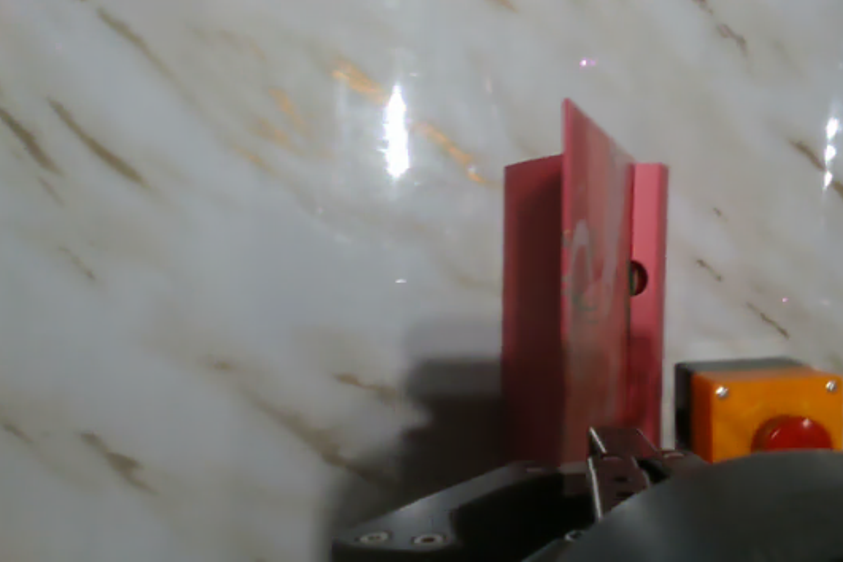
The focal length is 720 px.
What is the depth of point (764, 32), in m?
0.463
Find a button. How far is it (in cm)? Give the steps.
Location: (789, 432)
Opposite edges: (758, 433), (827, 433)
Size in pixels = 827 - 758 = 69 px
True size ≈ 3.6 cm
Distance from the camera = focal length × true size / size in pixels = 720 × 3.6 / 69 = 37.6 cm
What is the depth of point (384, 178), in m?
0.439
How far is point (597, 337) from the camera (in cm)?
30.6
